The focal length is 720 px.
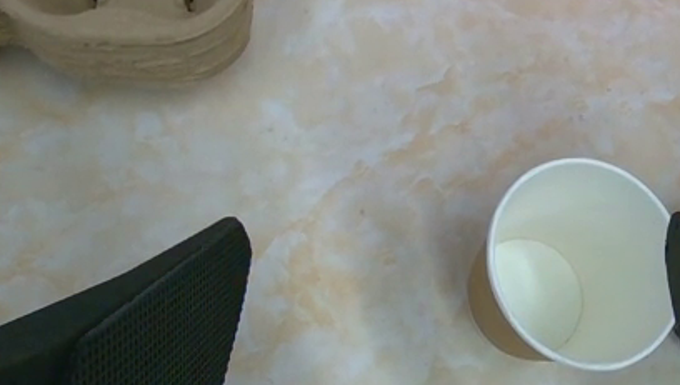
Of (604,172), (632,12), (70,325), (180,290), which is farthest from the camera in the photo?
(632,12)

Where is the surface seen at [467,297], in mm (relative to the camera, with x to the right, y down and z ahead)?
(67, 54, 373)

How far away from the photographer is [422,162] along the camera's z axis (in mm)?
395

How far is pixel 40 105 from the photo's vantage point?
15.36 inches

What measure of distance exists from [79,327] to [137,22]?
0.24m

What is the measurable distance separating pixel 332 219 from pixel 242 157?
0.188 feet

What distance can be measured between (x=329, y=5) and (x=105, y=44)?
0.477ft

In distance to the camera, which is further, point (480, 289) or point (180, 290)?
point (480, 289)

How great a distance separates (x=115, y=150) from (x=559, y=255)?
0.777 feet

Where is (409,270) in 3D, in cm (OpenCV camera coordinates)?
(3.7, 4.0, 37.6)

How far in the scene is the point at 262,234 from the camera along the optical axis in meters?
0.38

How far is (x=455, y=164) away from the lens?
39.6 centimetres

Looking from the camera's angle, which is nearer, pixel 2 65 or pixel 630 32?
pixel 2 65

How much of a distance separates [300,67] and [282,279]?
0.12 metres

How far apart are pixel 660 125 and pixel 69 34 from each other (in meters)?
0.32

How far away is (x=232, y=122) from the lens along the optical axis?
39.5cm

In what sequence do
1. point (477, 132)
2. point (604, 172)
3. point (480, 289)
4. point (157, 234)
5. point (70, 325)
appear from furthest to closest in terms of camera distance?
point (477, 132) → point (157, 234) → point (480, 289) → point (604, 172) → point (70, 325)

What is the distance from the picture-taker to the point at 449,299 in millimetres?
373

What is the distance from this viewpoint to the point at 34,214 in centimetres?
37.3

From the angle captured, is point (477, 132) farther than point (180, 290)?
Yes

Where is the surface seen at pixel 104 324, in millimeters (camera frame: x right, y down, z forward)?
(-29, 16, 97)

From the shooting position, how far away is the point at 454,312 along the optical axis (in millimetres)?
370

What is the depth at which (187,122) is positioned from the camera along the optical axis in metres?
0.39
